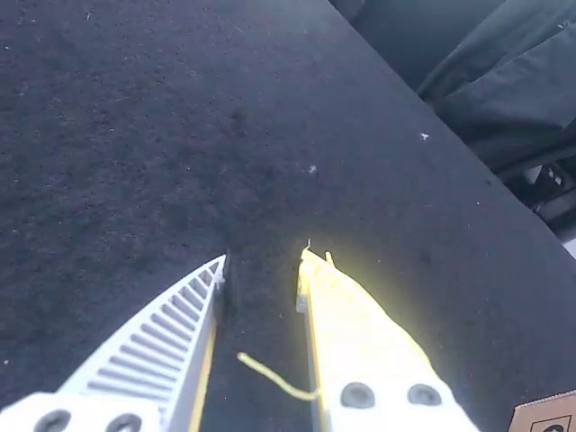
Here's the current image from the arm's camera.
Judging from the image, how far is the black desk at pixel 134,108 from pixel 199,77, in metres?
0.058m.

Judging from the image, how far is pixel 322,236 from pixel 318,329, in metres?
0.151m.

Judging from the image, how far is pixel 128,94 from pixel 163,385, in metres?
0.200m.

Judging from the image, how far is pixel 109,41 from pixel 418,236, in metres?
0.242m.

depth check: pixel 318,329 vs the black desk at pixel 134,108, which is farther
The black desk at pixel 134,108.

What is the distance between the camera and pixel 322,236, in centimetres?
24.8cm.

